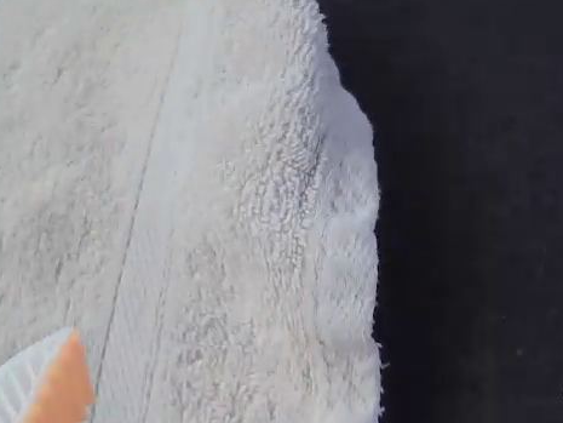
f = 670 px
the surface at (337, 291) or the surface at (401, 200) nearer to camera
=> The surface at (337, 291)
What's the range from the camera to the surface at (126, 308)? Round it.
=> Approx. 19 cm
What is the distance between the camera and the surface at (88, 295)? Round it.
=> Approx. 20 cm
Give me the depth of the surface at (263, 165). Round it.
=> Approx. 18 cm
